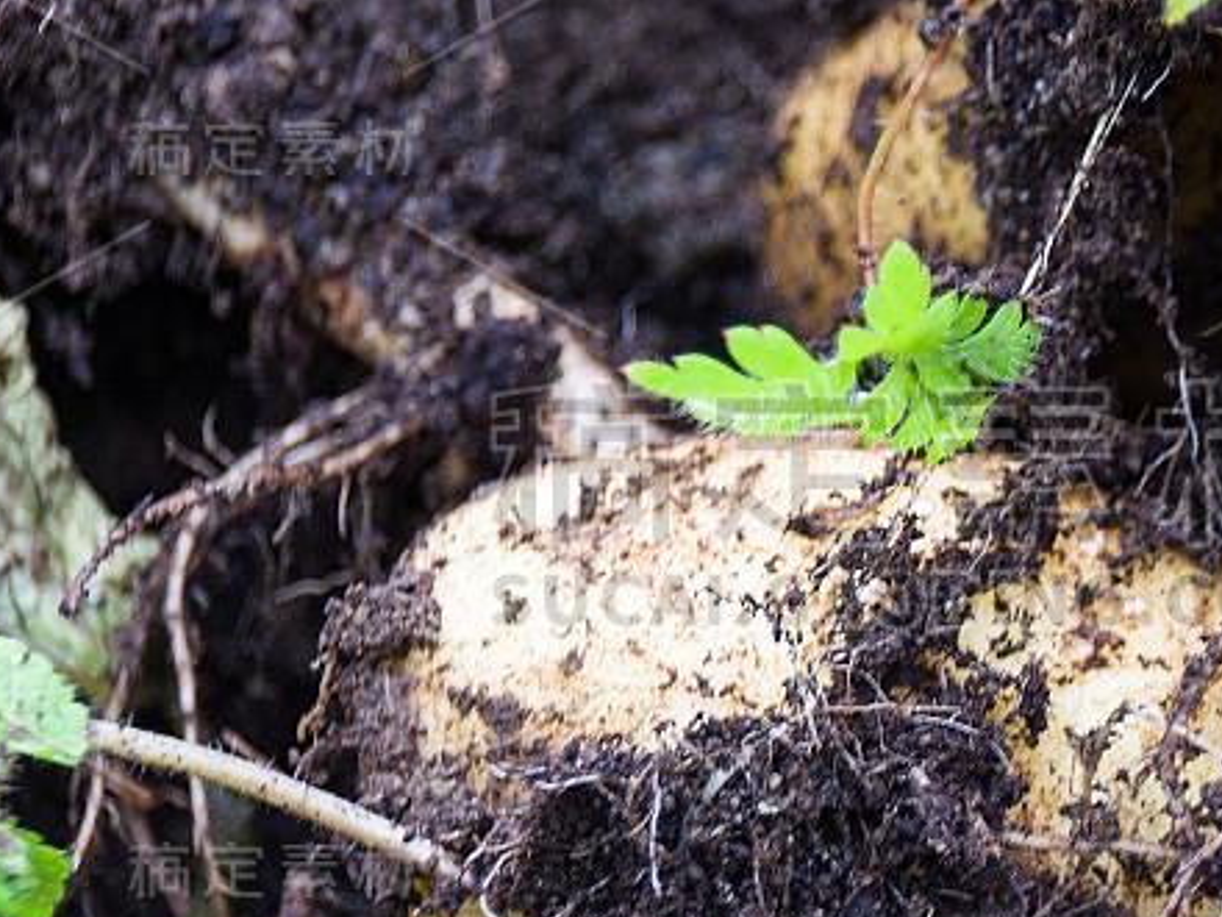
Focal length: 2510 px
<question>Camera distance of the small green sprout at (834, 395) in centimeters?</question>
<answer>Approximately 25.1cm</answer>
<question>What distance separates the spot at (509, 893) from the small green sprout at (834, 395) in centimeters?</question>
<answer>Approximately 5.8cm</answer>
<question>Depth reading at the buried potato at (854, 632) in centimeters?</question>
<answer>Approximately 25.0cm</answer>
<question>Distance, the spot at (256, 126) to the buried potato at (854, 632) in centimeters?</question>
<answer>Approximately 10.3cm</answer>
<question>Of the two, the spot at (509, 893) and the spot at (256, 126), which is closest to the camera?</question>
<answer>The spot at (509, 893)</answer>
